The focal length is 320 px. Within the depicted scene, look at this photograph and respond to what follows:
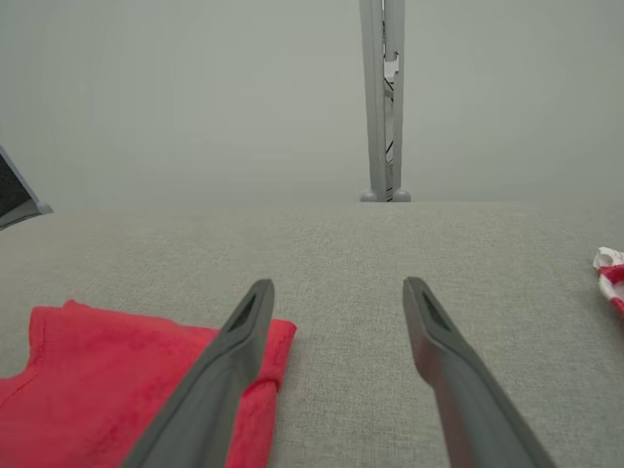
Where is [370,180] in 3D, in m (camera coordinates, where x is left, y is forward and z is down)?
(-0.127, 0.703, -0.116)

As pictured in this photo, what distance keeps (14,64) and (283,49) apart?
0.621 meters

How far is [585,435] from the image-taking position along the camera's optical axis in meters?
0.157

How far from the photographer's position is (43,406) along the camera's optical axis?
0.613ft

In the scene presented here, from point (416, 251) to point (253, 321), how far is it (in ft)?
0.840

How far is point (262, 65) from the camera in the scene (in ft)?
2.071

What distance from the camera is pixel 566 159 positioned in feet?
1.894

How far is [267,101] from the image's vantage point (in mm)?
664

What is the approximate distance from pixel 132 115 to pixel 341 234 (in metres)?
0.637

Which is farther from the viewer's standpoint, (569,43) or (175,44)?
(175,44)

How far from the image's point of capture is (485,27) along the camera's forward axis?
0.513 meters

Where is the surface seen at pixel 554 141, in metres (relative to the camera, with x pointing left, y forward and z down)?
(-0.444, 0.567, -0.171)

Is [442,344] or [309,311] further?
[309,311]

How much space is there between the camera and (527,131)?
0.572 meters

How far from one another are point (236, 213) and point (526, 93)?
0.529 metres

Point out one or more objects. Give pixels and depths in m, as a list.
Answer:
- garment [80, 383]: 0.196 m

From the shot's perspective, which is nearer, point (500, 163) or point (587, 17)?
point (587, 17)

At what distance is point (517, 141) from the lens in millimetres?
586
